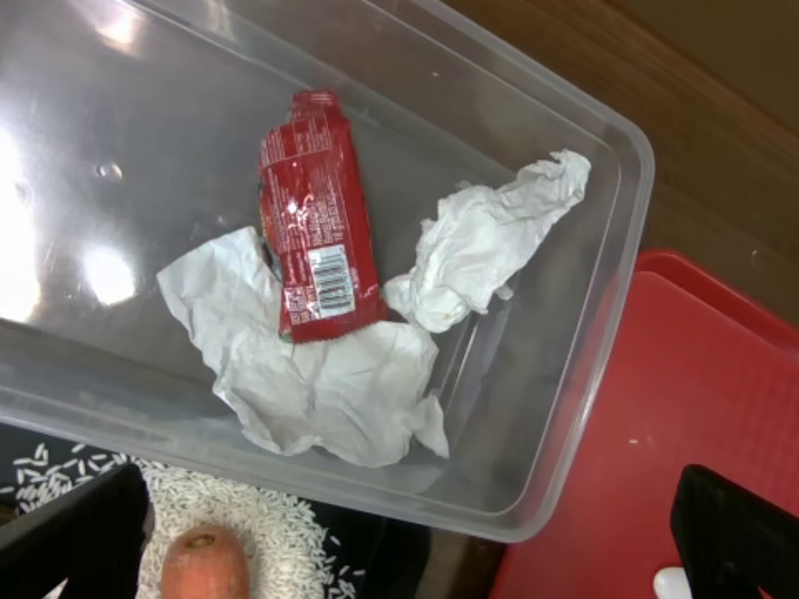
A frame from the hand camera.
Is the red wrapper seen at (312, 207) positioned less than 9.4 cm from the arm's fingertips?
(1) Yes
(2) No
2
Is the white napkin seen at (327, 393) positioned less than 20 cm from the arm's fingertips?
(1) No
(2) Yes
2
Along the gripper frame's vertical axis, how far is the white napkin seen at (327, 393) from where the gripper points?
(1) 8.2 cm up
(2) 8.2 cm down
2
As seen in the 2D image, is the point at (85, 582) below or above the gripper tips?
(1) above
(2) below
2
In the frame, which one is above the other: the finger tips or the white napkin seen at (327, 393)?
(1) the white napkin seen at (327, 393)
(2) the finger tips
1
